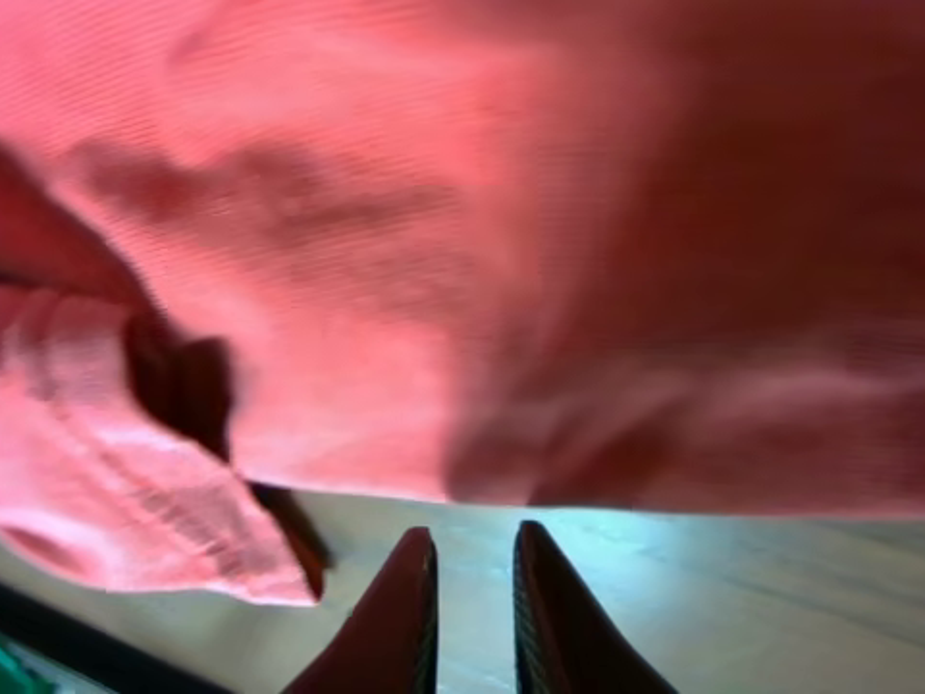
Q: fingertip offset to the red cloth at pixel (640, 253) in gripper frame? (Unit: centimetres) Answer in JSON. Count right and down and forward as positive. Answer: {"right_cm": 1.9, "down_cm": -5.1, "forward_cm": -0.4}
